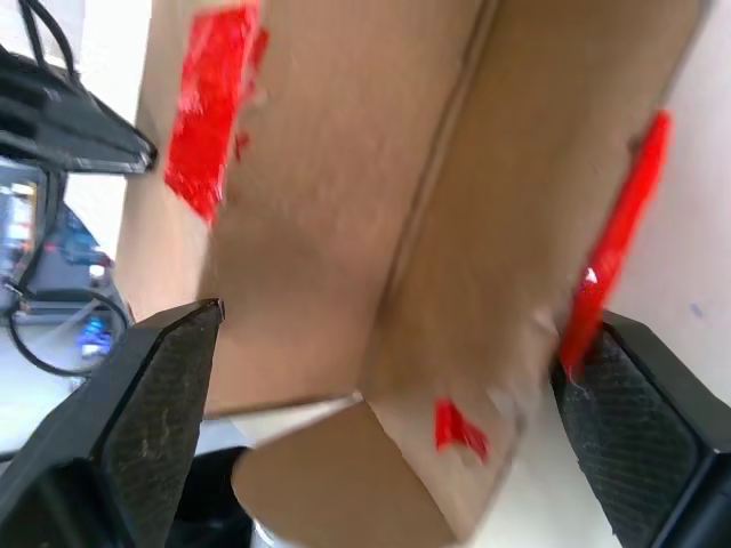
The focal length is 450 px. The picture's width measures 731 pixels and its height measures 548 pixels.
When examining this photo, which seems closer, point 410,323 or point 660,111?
point 660,111

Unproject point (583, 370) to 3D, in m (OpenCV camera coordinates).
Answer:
(0.039, 0.017, 0.077)

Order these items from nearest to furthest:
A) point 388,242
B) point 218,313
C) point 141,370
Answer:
point 141,370 < point 218,313 < point 388,242

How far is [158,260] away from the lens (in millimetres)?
127

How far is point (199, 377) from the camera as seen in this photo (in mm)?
86

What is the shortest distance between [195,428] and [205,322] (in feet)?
0.066

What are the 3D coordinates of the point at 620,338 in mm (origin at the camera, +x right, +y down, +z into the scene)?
(42, 10, 71)

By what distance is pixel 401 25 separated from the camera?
0.098m

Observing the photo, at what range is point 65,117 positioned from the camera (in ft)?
0.425

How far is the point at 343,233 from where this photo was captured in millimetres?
111

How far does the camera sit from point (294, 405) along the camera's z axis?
127mm

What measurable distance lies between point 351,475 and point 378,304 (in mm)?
46

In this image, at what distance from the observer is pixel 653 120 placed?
0.229 feet

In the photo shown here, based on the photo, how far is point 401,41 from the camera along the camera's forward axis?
3.95 inches

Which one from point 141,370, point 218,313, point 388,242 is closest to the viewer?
point 141,370

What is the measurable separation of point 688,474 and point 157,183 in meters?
0.137

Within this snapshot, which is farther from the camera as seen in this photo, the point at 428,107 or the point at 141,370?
the point at 428,107

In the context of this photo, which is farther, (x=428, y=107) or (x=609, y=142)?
(x=428, y=107)

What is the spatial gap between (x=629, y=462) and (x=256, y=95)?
9.1 cm

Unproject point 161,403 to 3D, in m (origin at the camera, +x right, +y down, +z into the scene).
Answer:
(-0.030, 0.020, 0.069)

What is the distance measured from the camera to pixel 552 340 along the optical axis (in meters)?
0.079

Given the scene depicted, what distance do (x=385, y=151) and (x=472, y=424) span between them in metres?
0.067

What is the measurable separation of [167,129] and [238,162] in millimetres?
50
